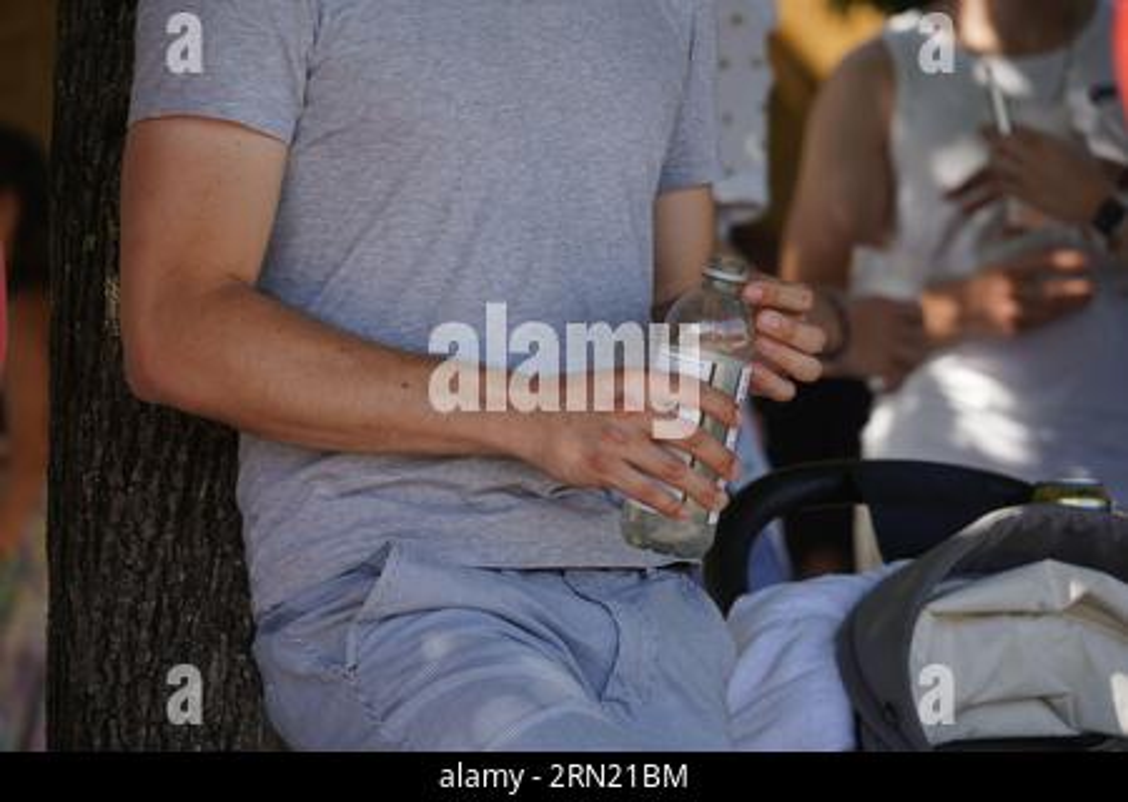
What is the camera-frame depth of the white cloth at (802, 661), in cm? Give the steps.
Edges: (814, 577), (814, 751)
Real size parallel to the image plane ≈ 22.5 cm
Apparent size = 751 - 577 = 174 px
Focal length ≈ 3900 px
Depth = focal length · real size / apparent size = 3900 · 22.5 / 174 = 504.3 cm
